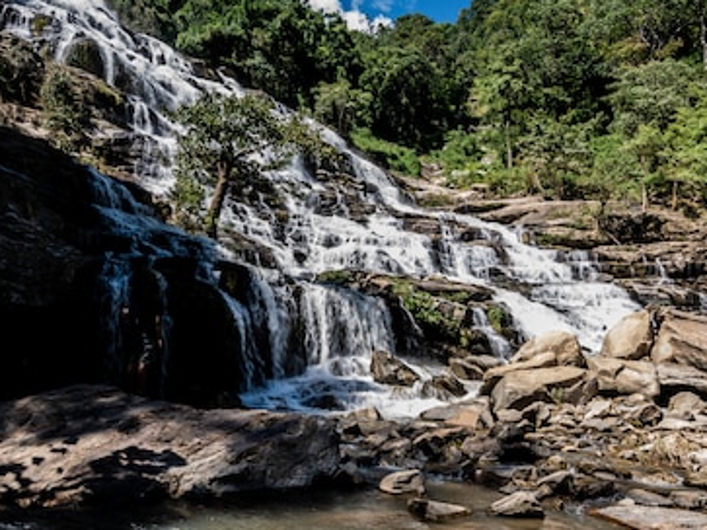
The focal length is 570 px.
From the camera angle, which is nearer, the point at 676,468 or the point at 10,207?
the point at 676,468

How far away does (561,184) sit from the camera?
3500 centimetres

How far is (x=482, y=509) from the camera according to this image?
6.73m

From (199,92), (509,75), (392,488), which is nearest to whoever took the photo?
(392,488)

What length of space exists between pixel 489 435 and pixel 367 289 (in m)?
9.02

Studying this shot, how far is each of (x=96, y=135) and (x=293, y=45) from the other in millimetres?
29842

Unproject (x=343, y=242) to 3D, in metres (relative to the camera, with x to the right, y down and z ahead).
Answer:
(-0.46, -0.98, 23.78)

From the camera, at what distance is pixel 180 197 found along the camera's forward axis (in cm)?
1887

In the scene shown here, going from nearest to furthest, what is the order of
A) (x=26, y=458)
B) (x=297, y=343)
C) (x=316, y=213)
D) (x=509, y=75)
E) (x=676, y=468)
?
1. (x=26, y=458)
2. (x=676, y=468)
3. (x=297, y=343)
4. (x=316, y=213)
5. (x=509, y=75)

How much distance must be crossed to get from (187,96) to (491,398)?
2737 cm

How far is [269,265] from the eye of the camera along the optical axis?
65.1 ft

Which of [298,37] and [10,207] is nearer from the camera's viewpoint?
[10,207]

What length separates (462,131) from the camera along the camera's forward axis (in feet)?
191

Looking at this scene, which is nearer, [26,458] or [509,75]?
[26,458]

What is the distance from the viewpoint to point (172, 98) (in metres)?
32.3

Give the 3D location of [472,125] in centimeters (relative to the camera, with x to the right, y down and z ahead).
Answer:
(1257, -1501, 6089)

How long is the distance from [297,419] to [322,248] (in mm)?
16228

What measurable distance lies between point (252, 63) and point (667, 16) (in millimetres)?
34223

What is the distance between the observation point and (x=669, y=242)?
26.7 m

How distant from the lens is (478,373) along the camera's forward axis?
15.8m

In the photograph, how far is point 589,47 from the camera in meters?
52.1

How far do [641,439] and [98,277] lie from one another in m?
10.5

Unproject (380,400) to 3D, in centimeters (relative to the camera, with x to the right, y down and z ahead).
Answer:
(60, 313, 1351)
